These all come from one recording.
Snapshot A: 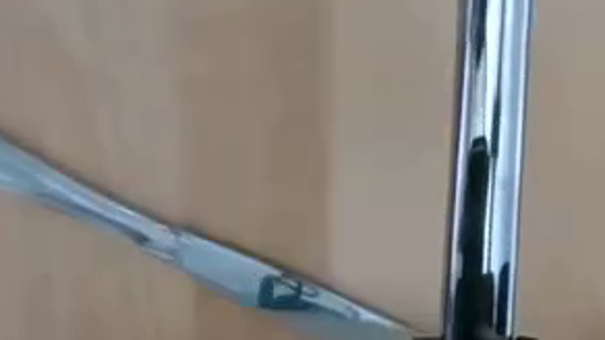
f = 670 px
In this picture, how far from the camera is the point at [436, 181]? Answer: The distance between the camera and the point at [436, 181] comes out to 21.6 cm.
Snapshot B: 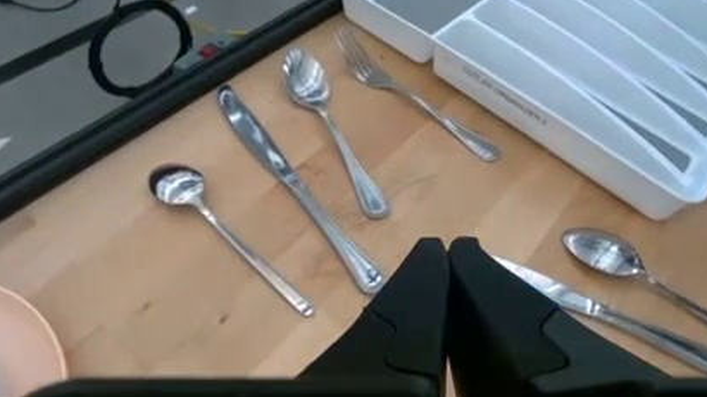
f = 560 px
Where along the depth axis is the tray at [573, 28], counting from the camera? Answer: The range from the camera to the tray at [573, 28] is 56.7 cm.
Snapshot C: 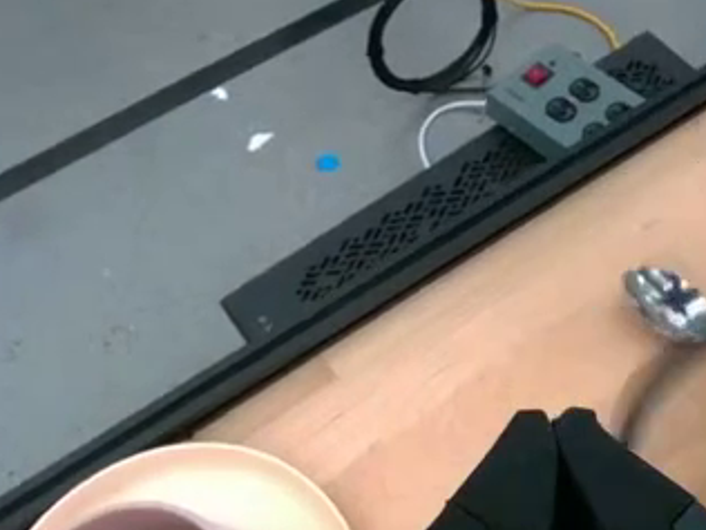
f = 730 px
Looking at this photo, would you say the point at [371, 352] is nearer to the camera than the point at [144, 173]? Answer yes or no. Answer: Yes
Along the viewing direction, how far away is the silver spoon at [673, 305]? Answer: The scene depth at the silver spoon at [673, 305] is 37.4 cm.
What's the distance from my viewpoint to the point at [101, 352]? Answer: The depth of the point at [101, 352] is 150.2 cm.
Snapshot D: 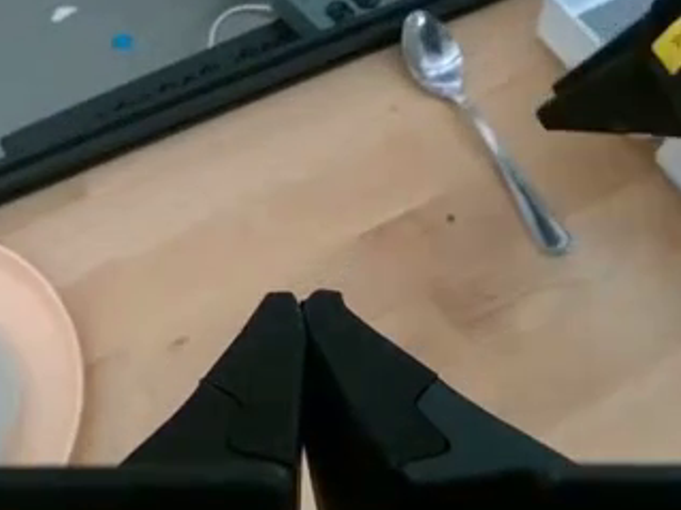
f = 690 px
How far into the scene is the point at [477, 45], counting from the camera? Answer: Judging by eye, the point at [477, 45] is 48.5 cm from the camera.
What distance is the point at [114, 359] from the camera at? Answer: The depth of the point at [114, 359] is 36.7 cm.
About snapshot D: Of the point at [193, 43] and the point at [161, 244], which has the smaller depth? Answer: Of the point at [193, 43] and the point at [161, 244], nearest the camera position is the point at [161, 244].
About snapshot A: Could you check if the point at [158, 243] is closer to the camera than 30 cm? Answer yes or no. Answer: Yes
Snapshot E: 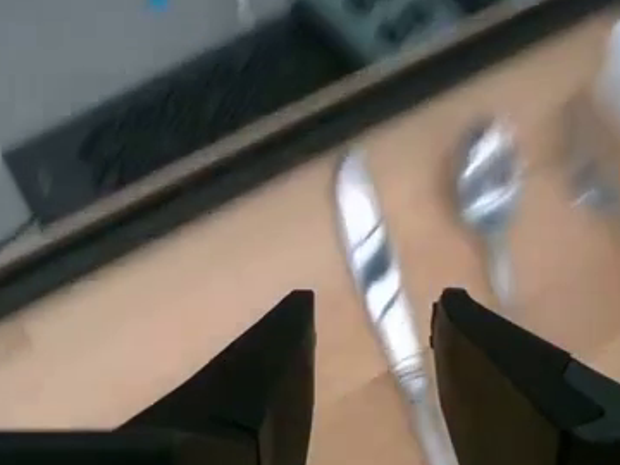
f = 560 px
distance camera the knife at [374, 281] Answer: From the viewpoint of this photo, the knife at [374, 281] is 27.8 cm away.
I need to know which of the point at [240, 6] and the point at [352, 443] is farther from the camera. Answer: As for the point at [240, 6] and the point at [352, 443], the farther away is the point at [240, 6].
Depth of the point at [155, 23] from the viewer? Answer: The point at [155, 23] has a depth from the camera of 128.1 cm.
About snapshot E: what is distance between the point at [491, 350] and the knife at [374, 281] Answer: The Euclidean distance from the point at [491, 350] to the knife at [374, 281] measures 20.0 cm.
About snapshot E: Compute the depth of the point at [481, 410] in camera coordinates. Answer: The distance between the camera and the point at [481, 410] comes out to 8.2 cm.
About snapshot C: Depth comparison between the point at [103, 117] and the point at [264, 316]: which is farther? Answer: Of the point at [103, 117] and the point at [264, 316], the one sitting further away is the point at [103, 117].
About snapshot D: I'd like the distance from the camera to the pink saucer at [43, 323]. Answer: The depth of the pink saucer at [43, 323] is 35.8 cm.
